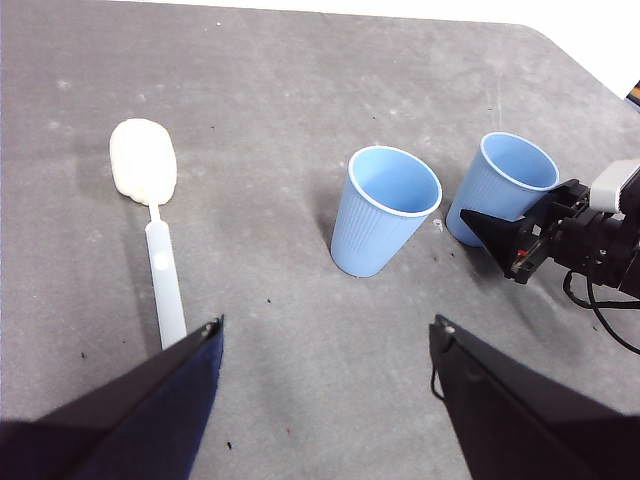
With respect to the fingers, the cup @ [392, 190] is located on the right.
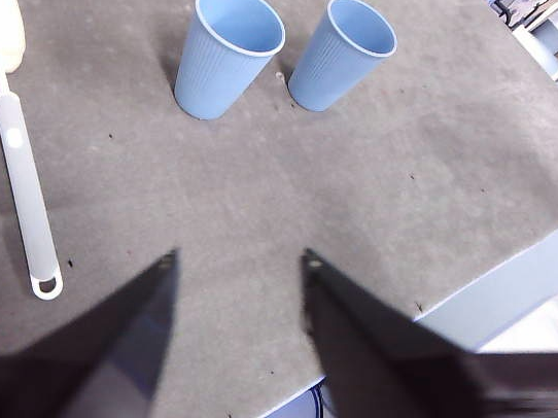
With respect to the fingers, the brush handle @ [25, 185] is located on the left.
